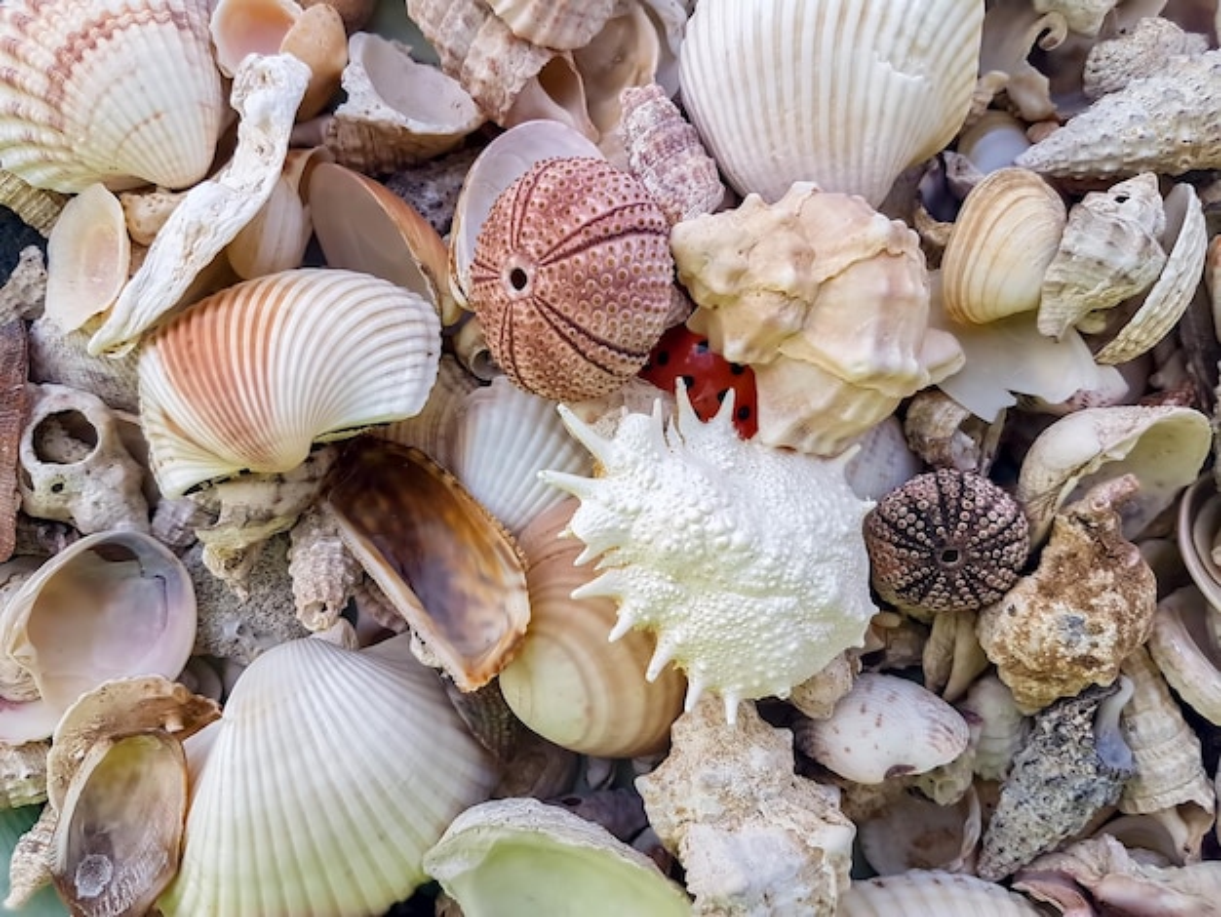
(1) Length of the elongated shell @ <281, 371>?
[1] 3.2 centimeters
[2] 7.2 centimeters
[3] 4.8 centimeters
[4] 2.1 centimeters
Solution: 3
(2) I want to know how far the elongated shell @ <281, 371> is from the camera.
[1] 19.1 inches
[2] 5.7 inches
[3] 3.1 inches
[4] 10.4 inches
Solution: 4
